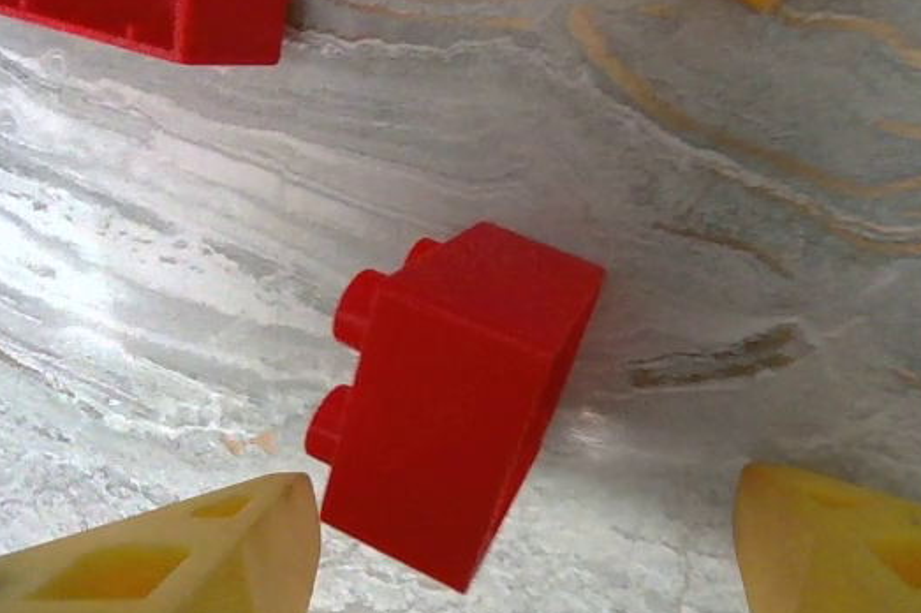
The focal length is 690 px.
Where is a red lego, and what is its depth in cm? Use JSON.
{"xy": [469, 335], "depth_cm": 6.8}
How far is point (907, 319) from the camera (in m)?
0.085
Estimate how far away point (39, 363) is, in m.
0.130
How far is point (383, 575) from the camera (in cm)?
11.8
